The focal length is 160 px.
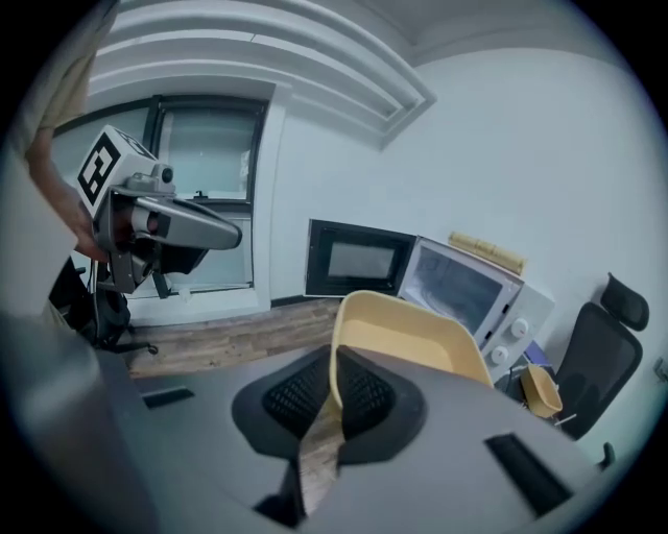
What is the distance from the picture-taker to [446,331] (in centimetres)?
15.1

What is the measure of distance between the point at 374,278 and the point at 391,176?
112.3cm

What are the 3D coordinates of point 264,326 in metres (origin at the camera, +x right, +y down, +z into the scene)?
(-0.565, 0.486, 1.154)

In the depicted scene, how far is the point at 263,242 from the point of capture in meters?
1.102

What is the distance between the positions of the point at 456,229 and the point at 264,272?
4.624 feet

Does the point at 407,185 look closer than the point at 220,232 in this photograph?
No

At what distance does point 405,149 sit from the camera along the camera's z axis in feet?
3.458

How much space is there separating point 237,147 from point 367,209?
1.246 m

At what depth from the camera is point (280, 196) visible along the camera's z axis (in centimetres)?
104.6

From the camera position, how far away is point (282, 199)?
41.80 inches

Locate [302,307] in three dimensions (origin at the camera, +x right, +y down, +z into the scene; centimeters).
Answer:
(-32.0, 39.6, 148.0)

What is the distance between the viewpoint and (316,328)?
1.266 m

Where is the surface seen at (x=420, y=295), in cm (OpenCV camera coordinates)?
(30.6, 10.6, 52.3)

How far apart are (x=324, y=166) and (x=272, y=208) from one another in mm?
508

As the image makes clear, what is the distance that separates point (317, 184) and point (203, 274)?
4.206ft

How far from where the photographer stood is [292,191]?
3.515 feet

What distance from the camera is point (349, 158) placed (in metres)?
1.155

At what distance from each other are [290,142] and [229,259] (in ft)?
3.575

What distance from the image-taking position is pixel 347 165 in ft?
3.851

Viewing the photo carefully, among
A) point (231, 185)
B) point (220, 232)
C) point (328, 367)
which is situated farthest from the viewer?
point (231, 185)

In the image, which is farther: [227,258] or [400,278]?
[227,258]

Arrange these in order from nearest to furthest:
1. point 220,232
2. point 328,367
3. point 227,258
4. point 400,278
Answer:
point 328,367, point 220,232, point 400,278, point 227,258

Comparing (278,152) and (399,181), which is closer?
(278,152)
